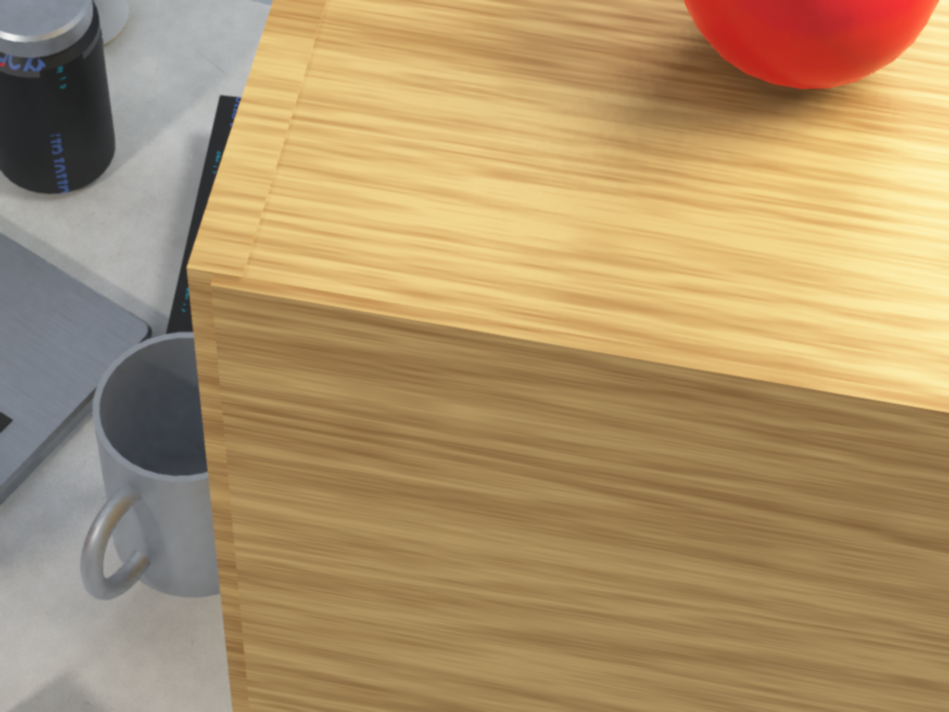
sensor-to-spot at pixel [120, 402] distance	1164 millimetres
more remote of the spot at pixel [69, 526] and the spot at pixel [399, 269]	The spot at pixel [69, 526]
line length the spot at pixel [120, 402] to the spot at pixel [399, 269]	557 millimetres
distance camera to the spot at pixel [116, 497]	1118 millimetres
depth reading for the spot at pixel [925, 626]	686 millimetres
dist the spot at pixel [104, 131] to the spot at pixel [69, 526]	216 millimetres
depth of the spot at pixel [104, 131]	1306 millimetres
